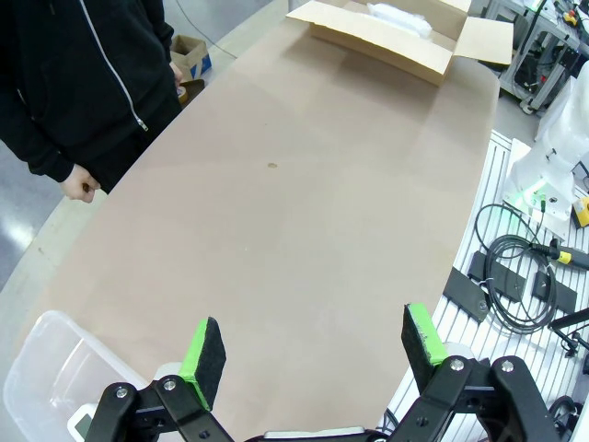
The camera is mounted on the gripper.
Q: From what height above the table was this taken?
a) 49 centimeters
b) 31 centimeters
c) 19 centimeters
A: a
